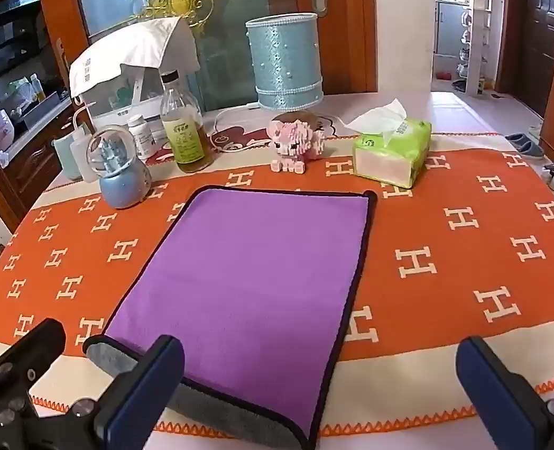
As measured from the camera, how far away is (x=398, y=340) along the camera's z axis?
30.0 centimetres

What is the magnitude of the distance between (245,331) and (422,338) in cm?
19.0

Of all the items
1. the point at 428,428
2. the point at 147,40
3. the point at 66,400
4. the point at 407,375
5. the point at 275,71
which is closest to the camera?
the point at 428,428

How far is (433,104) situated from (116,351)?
0.819 meters

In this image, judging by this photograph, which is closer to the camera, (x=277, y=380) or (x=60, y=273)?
(x=277, y=380)

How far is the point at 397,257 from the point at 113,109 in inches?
29.29

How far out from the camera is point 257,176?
0.561 m

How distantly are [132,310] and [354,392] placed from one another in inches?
11.41

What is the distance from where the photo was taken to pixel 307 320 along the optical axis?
0.336 metres

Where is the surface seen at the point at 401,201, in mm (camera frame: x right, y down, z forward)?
(183, -37, 453)

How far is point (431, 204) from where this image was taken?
43.7cm

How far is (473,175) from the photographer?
1.546ft

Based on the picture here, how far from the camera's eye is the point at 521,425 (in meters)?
0.052

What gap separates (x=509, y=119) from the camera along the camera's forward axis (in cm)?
208.4

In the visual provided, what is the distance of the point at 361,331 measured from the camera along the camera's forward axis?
317mm

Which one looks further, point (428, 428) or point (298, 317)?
point (298, 317)

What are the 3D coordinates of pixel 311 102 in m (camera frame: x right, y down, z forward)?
(0.062, -0.237, 0.592)

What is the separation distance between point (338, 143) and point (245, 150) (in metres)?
0.185

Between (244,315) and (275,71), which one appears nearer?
(244,315)

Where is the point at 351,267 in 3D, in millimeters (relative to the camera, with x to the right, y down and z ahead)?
(88, 51, 375)

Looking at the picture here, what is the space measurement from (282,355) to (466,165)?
448 mm

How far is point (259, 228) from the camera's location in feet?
1.484

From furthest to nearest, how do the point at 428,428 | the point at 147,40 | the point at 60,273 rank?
1. the point at 147,40
2. the point at 60,273
3. the point at 428,428
